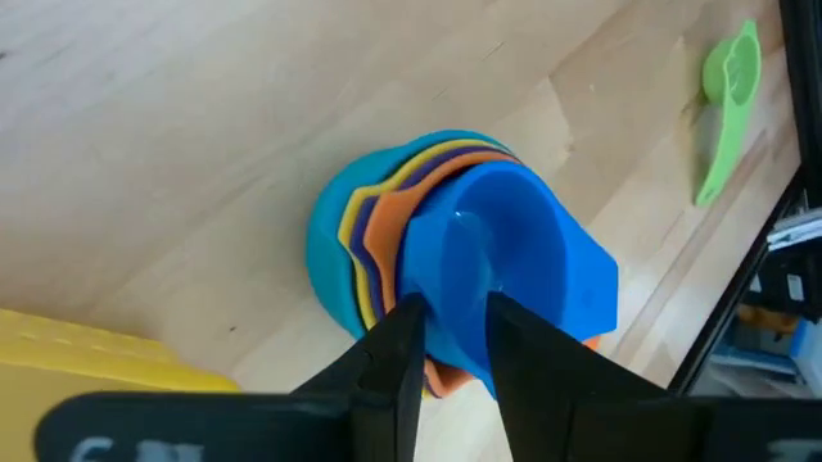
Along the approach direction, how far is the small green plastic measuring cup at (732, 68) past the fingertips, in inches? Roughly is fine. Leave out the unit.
9
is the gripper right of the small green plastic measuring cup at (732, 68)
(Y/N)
N
